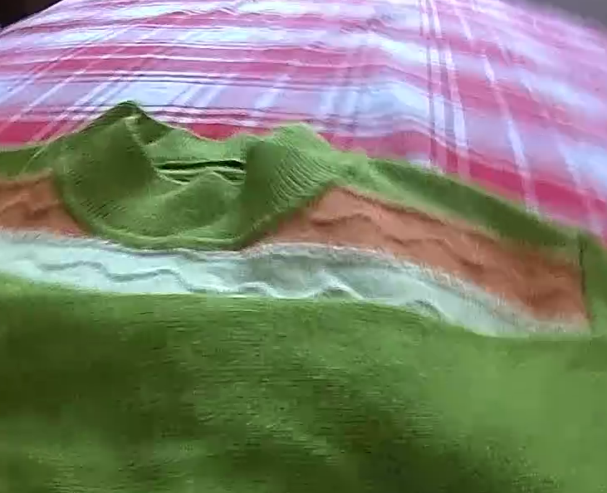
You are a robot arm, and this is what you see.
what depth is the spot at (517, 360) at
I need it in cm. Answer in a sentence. That's 13.8cm.
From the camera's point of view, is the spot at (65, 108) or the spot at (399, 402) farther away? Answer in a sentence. My answer is the spot at (65, 108).
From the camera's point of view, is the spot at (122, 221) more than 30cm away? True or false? false
